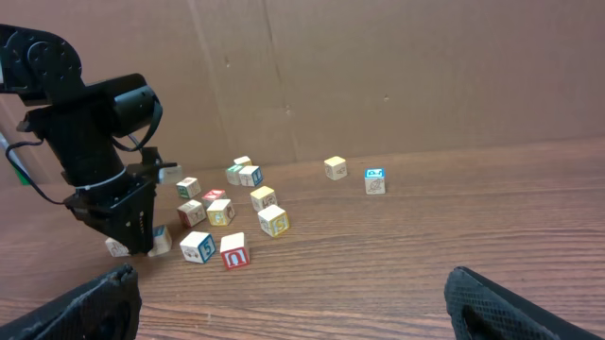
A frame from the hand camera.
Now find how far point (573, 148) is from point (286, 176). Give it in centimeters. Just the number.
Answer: 49.2
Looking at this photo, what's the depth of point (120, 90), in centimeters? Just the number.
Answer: 34.9
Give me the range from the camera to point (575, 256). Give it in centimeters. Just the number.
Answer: 30.9
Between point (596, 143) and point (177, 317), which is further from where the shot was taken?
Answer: point (596, 143)
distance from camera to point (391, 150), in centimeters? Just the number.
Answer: 61.2
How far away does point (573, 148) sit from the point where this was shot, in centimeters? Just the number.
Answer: 50.4
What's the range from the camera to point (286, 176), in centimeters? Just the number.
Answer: 60.6
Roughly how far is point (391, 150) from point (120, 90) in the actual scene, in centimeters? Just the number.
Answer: 47.3
